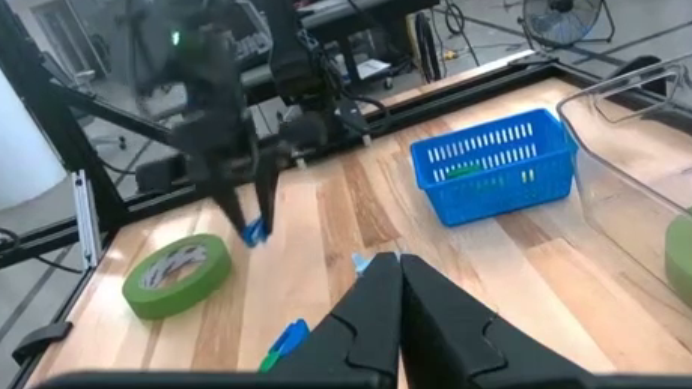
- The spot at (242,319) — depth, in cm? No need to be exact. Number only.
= 46
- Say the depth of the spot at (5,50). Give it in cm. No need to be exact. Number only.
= 65
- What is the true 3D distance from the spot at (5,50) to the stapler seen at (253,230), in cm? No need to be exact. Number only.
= 46
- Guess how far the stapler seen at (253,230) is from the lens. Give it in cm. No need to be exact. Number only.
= 49
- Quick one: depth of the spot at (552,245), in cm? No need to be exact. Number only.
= 40
